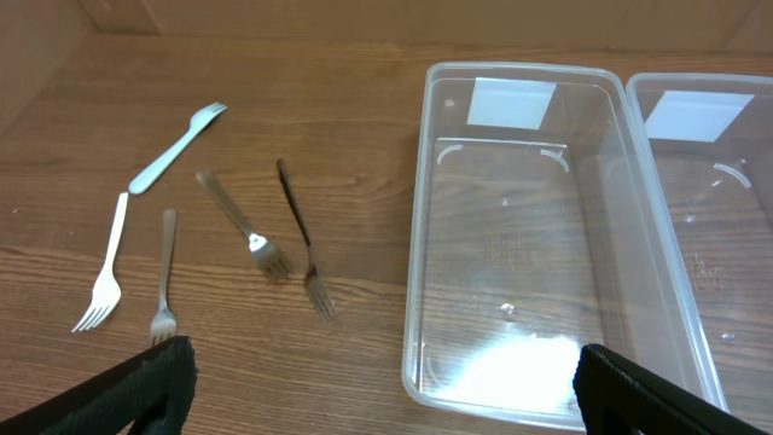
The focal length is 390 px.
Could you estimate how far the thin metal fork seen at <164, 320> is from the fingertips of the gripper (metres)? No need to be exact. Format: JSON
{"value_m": 0.34}
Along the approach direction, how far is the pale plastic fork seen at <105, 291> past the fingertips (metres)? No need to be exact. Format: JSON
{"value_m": 0.24}
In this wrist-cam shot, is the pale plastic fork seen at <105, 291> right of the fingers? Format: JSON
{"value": false}
